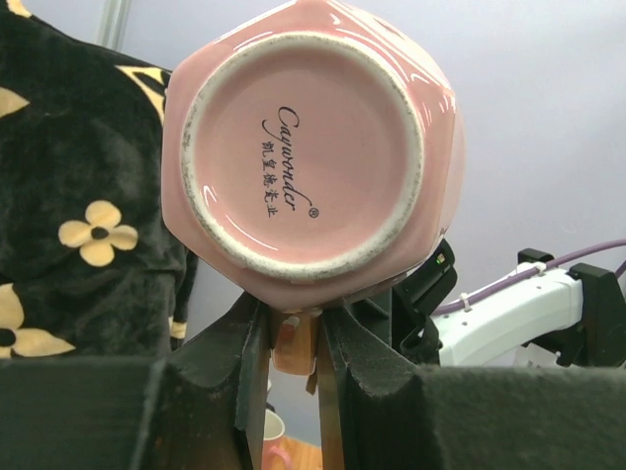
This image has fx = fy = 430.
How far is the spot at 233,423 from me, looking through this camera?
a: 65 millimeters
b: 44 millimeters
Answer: a: 65 millimeters
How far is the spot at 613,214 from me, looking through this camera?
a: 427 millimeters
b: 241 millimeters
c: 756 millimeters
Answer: c: 756 millimeters
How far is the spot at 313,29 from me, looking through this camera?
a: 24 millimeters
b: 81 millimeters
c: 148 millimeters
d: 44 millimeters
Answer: b: 81 millimeters
